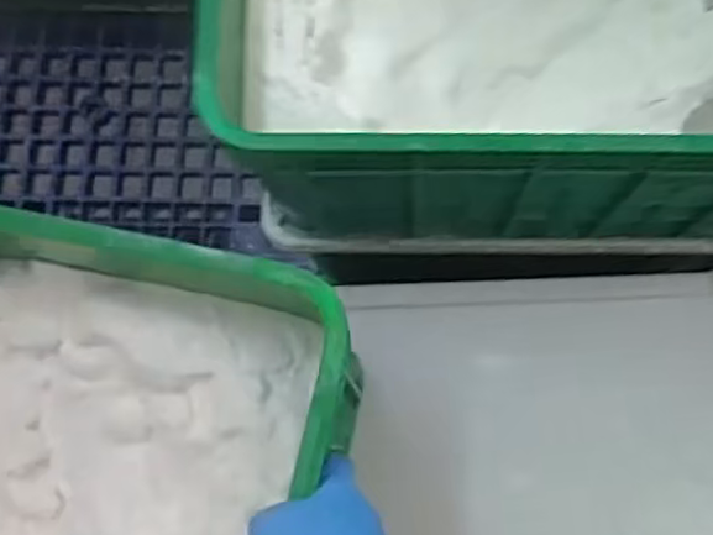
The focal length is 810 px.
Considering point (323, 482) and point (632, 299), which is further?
point (632, 299)

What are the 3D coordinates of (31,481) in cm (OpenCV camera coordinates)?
(-26.0, 17.2, 69.0)

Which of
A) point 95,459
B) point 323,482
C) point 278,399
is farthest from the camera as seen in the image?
point 95,459

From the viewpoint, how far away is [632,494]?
86.7 cm

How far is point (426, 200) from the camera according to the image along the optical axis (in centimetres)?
75.6

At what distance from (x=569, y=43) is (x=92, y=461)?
2.098ft

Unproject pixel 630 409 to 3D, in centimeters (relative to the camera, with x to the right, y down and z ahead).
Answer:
(30.5, 15.7, 87.9)

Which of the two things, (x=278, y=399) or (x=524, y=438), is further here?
(x=524, y=438)

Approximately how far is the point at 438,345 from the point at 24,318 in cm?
41.6

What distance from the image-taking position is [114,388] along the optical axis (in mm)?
661

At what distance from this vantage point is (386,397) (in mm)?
878

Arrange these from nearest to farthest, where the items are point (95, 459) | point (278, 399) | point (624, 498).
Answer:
point (278, 399) < point (95, 459) < point (624, 498)

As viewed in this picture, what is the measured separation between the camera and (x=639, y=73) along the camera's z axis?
0.880 m

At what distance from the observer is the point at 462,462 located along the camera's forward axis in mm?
882

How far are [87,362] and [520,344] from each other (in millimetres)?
457

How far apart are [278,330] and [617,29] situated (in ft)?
1.725

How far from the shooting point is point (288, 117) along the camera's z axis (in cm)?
68.7

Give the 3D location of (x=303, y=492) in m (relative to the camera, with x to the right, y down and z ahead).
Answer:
(-0.031, 0.136, 0.502)

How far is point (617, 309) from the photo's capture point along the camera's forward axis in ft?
2.917

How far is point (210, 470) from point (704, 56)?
659 millimetres

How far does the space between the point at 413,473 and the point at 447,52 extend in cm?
46.8

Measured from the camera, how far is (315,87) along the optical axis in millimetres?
706

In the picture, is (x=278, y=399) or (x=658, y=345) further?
(x=658, y=345)
